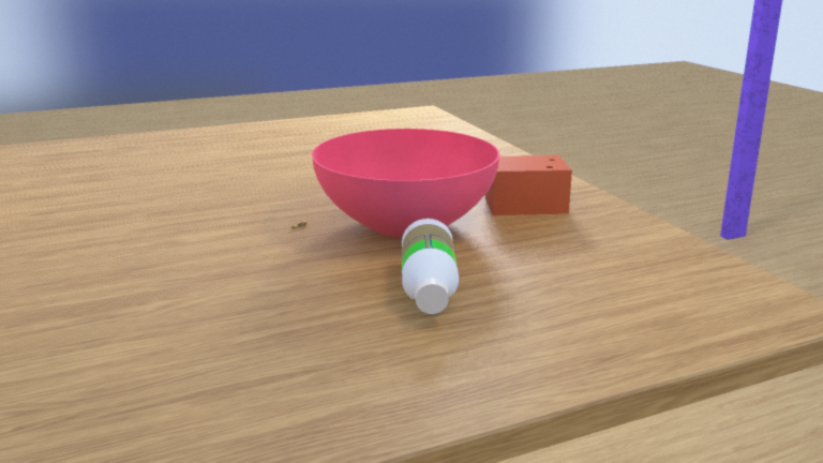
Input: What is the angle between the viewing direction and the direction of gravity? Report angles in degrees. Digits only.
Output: 68
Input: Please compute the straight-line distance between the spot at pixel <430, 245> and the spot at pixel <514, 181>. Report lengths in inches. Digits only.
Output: 10
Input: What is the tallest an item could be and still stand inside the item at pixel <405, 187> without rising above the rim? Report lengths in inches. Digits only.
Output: 4
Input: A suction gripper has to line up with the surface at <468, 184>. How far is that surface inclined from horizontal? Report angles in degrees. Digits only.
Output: 80
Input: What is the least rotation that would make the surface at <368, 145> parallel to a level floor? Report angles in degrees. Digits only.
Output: 77
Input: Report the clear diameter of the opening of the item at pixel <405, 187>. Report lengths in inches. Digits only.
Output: 8
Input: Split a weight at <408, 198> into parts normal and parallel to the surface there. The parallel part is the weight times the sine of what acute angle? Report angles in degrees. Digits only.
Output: 74
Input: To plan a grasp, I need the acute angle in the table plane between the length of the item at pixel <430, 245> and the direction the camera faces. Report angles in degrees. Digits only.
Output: 1
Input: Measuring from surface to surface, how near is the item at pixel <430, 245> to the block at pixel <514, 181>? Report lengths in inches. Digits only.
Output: 6
